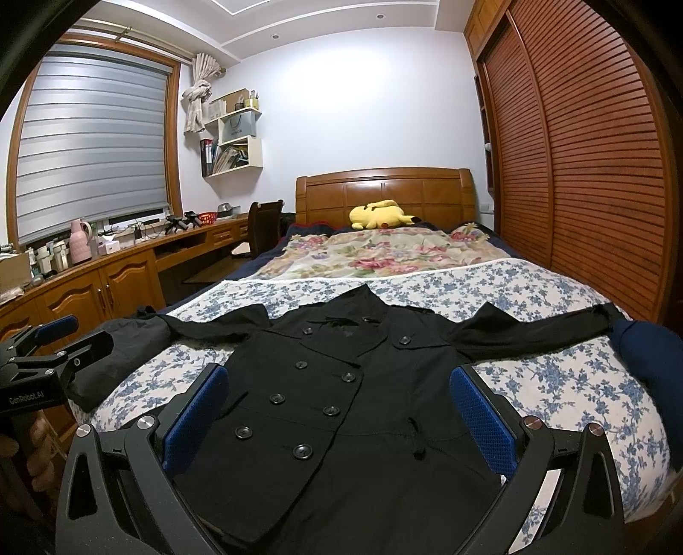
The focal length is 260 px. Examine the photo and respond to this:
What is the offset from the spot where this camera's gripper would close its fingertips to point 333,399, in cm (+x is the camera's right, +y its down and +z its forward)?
(-1.0, 12.4, 24.6)

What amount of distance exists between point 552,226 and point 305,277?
108.8 cm

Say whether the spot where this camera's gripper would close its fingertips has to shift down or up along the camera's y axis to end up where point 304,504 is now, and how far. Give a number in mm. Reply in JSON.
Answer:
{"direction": "down", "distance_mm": 171}

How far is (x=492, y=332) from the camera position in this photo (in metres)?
0.463

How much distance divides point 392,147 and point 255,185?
1228mm

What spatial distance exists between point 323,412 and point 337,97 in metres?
2.260

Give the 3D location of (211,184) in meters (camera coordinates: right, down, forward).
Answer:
(-1.172, -0.990, 2.069)

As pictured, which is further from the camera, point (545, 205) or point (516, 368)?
point (545, 205)

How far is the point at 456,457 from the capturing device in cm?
22.3

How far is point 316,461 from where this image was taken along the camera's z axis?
0.817 feet

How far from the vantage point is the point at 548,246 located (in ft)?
2.856

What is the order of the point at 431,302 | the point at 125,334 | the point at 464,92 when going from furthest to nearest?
the point at 464,92 → the point at 431,302 → the point at 125,334

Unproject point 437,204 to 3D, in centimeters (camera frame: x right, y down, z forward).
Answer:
(73.0, -65.6, 179.4)

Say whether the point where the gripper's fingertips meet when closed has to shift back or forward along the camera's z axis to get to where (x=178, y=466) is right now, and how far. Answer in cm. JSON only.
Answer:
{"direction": "back", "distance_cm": 7.0}

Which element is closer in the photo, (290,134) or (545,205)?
(545,205)

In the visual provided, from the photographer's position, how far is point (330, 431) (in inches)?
11.87

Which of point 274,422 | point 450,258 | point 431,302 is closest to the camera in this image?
point 274,422

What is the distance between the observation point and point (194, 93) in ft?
4.643

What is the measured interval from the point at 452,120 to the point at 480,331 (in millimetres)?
1949

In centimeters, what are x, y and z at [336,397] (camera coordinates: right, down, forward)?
(-0.5, 16.0, 38.0)

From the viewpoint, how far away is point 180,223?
1.574 m

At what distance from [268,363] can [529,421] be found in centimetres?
46.6

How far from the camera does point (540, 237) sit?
3.106ft

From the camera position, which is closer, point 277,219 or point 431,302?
point 431,302

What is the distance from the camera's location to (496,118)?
119.7 cm

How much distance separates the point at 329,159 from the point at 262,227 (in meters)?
0.876

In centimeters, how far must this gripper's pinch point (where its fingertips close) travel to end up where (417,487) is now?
18.9
